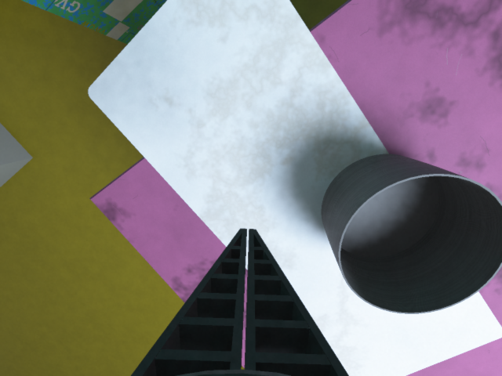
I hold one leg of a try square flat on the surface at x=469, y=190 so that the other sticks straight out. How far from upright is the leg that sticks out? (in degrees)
90 deg.
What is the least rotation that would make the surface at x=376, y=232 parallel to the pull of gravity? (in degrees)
90 deg.
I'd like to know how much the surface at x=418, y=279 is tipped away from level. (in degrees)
89 deg.
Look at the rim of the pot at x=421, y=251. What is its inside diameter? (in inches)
4.7 inches.
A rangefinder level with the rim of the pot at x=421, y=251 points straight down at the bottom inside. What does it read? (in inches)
3.0 inches.
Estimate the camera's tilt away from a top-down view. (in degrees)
19 deg.
